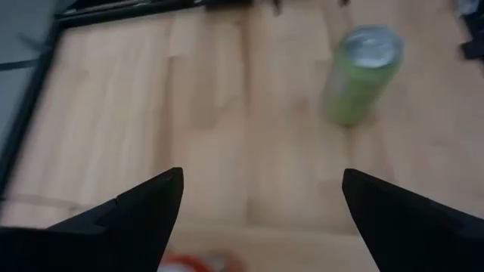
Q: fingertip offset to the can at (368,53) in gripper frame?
11.4 centimetres right, 5.3 centimetres up and 16.1 centimetres forward to reach the can at (368,53).
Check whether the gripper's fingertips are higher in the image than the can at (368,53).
No.
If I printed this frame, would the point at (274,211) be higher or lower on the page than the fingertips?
In the frame, the point at (274,211) appears lower than the fingertips.
